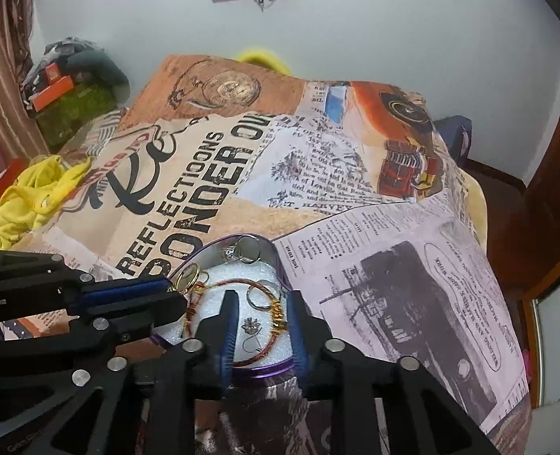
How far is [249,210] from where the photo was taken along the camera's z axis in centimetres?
23.1

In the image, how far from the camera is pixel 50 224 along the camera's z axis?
184mm

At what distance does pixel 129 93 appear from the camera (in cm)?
128.7

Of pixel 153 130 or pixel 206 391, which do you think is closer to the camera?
pixel 206 391

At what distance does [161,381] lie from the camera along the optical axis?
5.7 cm

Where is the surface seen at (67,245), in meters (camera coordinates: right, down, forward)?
(-0.203, 0.015, 0.172)

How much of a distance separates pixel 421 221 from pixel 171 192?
0.879 ft

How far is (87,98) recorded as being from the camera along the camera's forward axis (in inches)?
40.58

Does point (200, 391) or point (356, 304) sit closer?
point (200, 391)

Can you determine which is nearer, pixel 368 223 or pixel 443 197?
pixel 368 223

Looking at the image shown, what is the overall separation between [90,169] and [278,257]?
19.34 inches

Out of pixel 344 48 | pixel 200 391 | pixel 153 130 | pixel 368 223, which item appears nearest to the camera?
pixel 200 391

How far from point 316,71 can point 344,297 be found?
1.314 meters

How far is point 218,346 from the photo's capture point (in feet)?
0.261

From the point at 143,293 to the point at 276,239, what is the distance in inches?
4.93

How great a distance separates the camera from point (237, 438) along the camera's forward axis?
0.103m

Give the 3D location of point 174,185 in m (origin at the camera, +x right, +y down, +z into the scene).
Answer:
(-0.118, -0.048, 0.258)

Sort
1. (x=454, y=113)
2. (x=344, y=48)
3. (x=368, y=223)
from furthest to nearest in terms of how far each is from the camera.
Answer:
1. (x=454, y=113)
2. (x=344, y=48)
3. (x=368, y=223)

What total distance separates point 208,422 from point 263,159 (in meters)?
0.257

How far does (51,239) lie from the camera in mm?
167

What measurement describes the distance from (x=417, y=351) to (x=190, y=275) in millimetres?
166

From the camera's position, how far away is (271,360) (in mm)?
118

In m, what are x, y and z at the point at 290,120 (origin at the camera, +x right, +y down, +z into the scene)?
(0.018, -0.165, 0.355)
